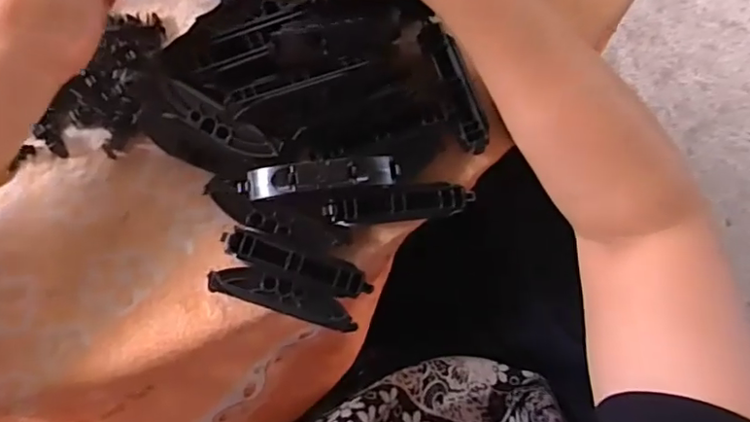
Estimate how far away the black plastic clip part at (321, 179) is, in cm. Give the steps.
Edge pixels: (243, 186), (398, 167)
True span ≈ 8.2 cm
Span in the image = √((398 − 243)² + (186 − 167)²) = 156 px
Focal length ≈ 550 px
Depth = focal length × true span ÷ span in the image = 550 × 8.2 ÷ 156 = 28.9 cm
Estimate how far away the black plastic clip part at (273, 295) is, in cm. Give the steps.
Edge pixels: (207, 275), (356, 323)
True span ≈ 8.4 cm
Span in the image = √((356 − 207)² + (323 − 275)²) = 157 px
Depth = focal length × true span ÷ span in the image = 550 × 8.4 ÷ 157 = 29.4 cm
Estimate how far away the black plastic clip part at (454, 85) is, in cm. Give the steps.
Edge pixels: (428, 18), (482, 152)
True span ≈ 8.4 cm
Span in the image = √((482 − 428)² + (152 − 18)²) = 144 px
Depth = focal length × true span ÷ span in the image = 550 × 8.4 ÷ 144 = 32.1 cm
